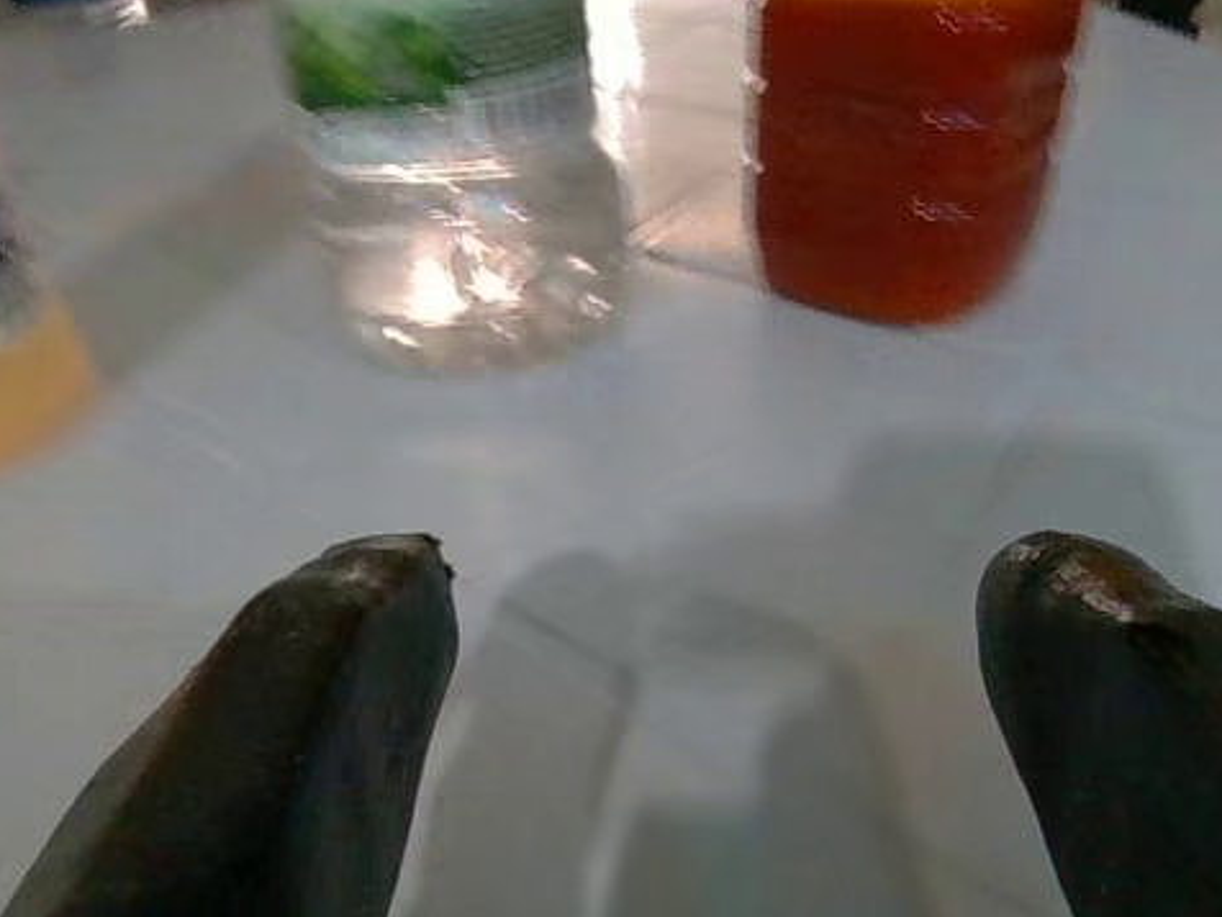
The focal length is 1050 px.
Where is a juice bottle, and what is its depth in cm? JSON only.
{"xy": [915, 34], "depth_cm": 18.9}
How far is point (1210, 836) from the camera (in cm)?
6.7
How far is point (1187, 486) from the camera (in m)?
0.17
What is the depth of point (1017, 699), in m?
0.10
